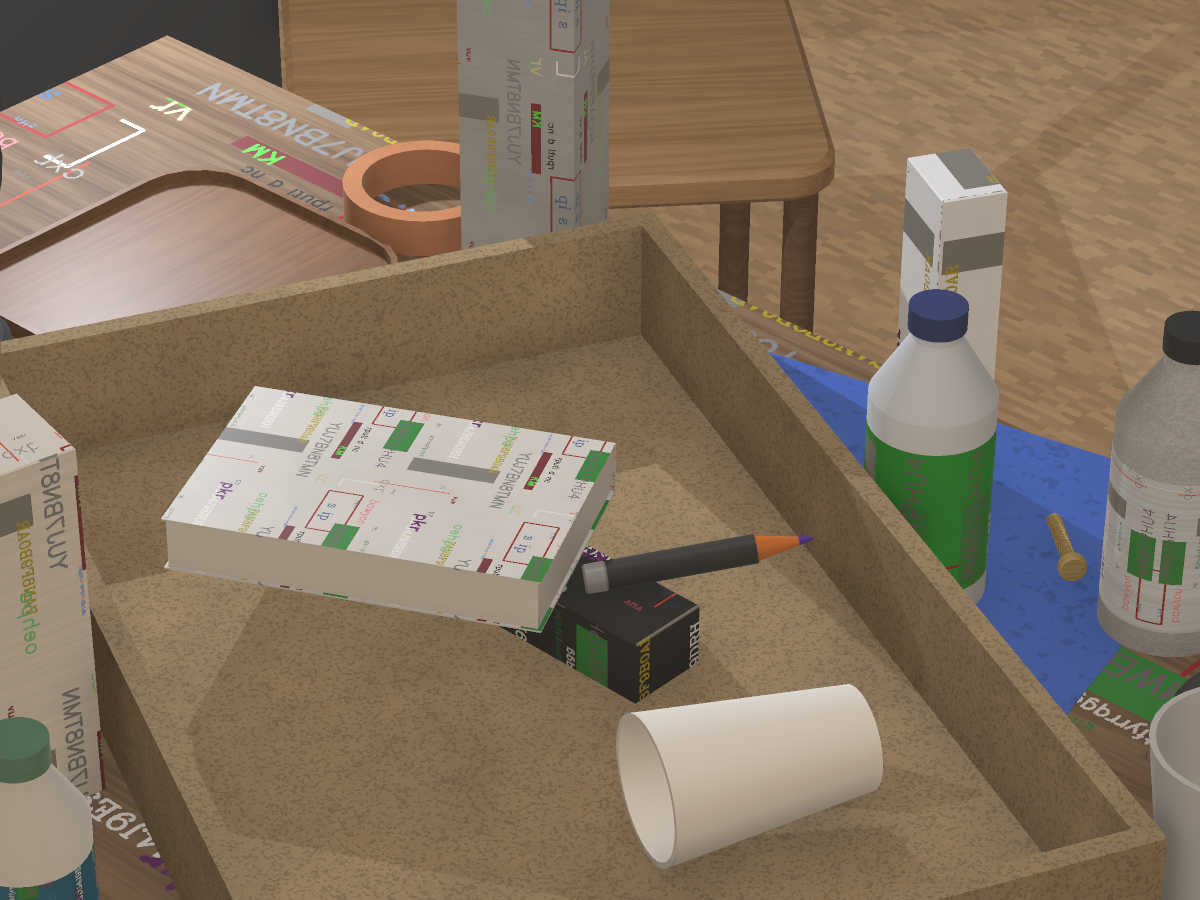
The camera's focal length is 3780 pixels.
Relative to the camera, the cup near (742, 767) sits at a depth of 1.75 m.
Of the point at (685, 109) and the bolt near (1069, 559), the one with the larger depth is the point at (685, 109).
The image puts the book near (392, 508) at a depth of 1.91 m.
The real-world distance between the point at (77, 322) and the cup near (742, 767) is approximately 0.61 m.
